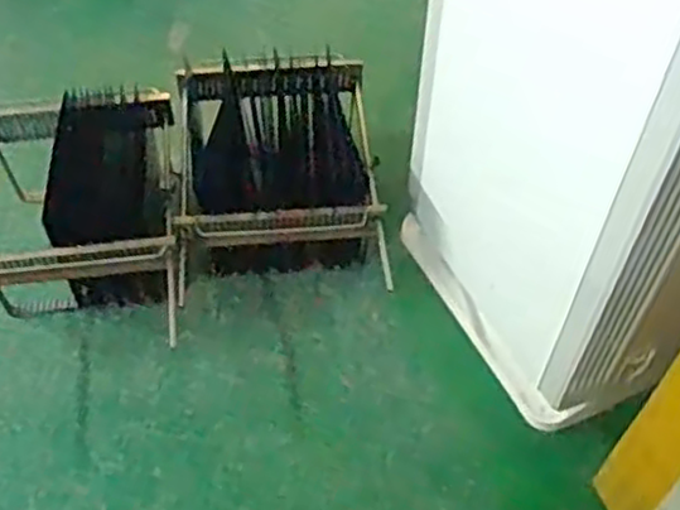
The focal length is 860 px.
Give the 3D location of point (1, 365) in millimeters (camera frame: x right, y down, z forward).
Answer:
(-709, 231, 1800)

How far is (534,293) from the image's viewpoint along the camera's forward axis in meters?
1.72

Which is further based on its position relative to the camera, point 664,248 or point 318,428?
point 318,428

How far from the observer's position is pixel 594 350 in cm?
154.5

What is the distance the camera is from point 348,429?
70.86 inches

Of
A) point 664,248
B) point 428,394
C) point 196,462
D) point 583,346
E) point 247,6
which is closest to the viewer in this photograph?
point 664,248

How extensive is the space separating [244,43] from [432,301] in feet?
3.34

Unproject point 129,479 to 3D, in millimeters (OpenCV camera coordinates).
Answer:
(-413, 439, 1687)

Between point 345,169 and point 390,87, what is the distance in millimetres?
509

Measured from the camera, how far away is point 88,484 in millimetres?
1674

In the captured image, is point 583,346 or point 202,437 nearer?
point 583,346

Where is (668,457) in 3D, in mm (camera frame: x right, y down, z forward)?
(551, 340, 1453)

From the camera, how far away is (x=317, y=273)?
2.01m

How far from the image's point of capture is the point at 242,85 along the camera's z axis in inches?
76.98

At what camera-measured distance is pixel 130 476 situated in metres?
1.69

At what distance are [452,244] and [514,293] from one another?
6.56 inches

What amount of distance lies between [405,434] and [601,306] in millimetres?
554

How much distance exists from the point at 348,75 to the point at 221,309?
2.036ft

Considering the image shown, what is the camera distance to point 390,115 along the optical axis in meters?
2.27

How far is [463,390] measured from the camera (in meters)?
1.83

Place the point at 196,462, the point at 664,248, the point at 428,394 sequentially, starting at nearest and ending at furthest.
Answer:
the point at 664,248 → the point at 196,462 → the point at 428,394

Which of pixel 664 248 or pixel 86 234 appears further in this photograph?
pixel 86 234

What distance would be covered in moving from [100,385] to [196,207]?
42.8 centimetres
